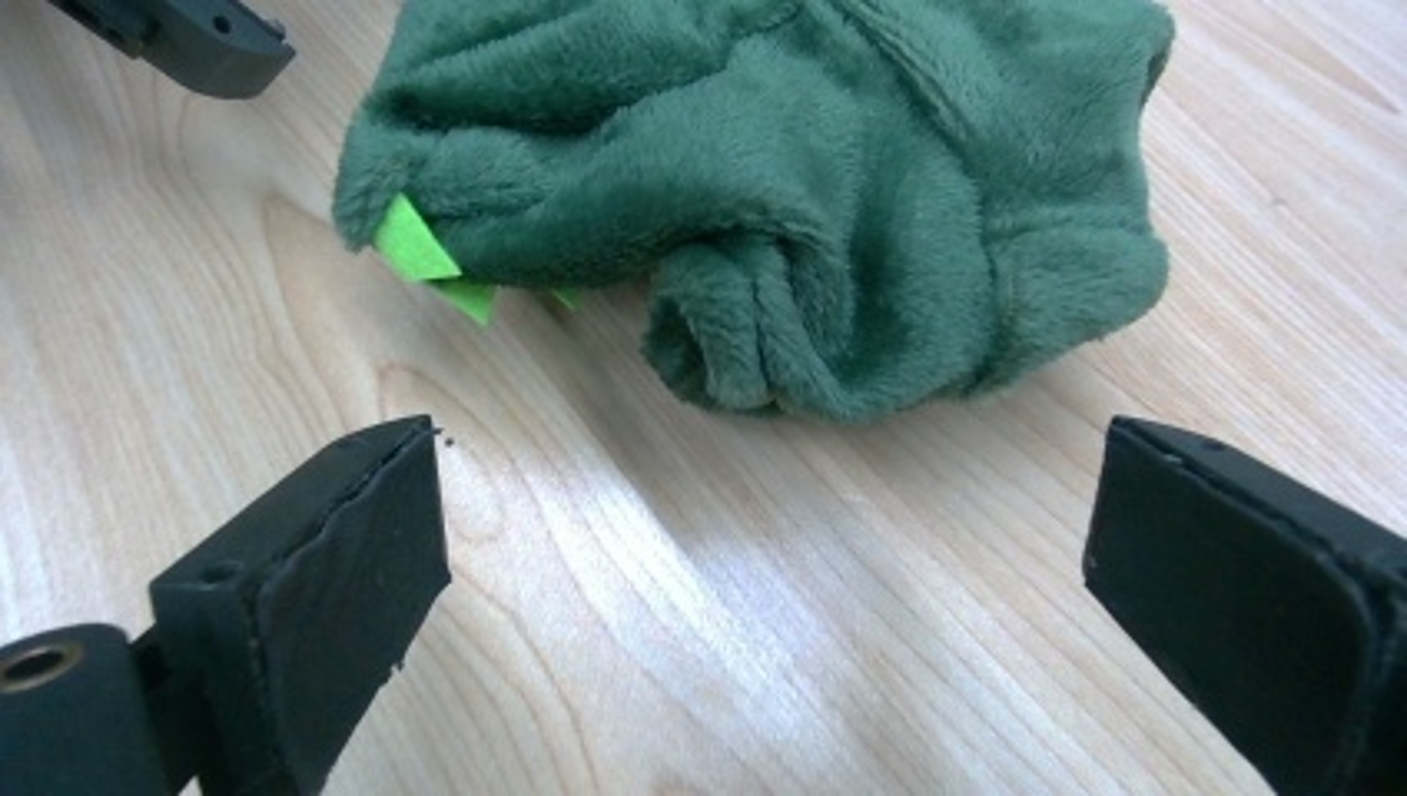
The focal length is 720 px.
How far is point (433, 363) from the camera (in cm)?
15.0
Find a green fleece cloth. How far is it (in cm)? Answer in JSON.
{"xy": [851, 164], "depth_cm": 11.6}
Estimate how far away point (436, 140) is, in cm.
11.6
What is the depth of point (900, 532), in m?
0.141
